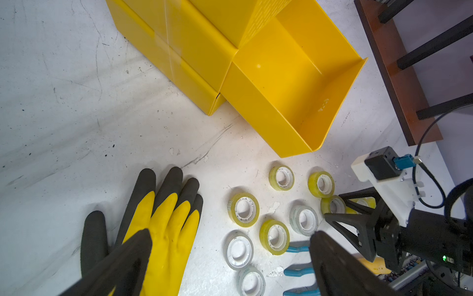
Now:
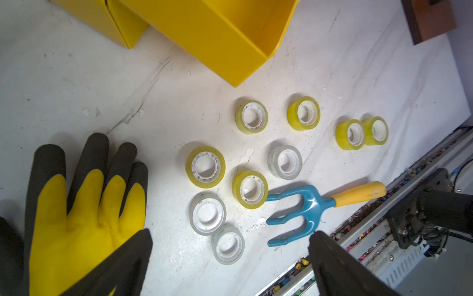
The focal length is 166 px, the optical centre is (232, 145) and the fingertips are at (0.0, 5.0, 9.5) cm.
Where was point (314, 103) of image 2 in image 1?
[330, 178]
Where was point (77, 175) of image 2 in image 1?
[160, 194]
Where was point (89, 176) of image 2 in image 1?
[169, 197]
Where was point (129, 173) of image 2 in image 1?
[193, 201]
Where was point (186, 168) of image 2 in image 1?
[230, 207]
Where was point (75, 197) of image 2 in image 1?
[155, 211]
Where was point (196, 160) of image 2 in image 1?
[238, 202]
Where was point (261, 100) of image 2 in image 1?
[290, 166]
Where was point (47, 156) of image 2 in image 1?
[149, 177]
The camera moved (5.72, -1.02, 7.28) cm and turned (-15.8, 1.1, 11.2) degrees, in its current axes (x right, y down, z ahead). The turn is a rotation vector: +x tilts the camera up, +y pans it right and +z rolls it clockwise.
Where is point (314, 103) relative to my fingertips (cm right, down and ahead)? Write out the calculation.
Same point in image 1: (330, 178)
Lens distortion: small, but non-square pixels can throw off triangulation
Depth ~ 25.5 cm
Right of the camera ~ 12.6 cm
Down from the camera ~ -6.0 cm
Offset = (right, down, depth) - fingertips = (12.6, -6.0, 25.5) - (0.0, 5.0, 9.5) = (12.6, -11.0, 16.0) cm
Between the fingers? no
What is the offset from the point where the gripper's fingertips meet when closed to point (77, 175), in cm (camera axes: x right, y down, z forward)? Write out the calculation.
Same point in image 1: (160, 194)
Lens distortion: small
Without the rotation = (160, 194) rotated by (15.8, -1.1, -11.2) degrees = (166, 160)
Shift in x = 166 - 77 = 89 px
Pixels from centre = 166 - 232 = -66 px
Depth = (focal length * move right - pixels from centre * move ahead) / shift = (166 * 5.72 - (-66) * 7.28) / 89 = (949.52 - (-480.48)) / 89 = 1430 / 89 = 16.1 cm
Right of the camera ~ -15.0 cm
Down from the camera ~ 2.7 cm
Offset = (right, down, depth) - fingertips = (-15.0, 2.7, 16.1) - (0.0, 5.0, 9.5) = (-15.0, -2.3, 6.6) cm
Between the fingers? no
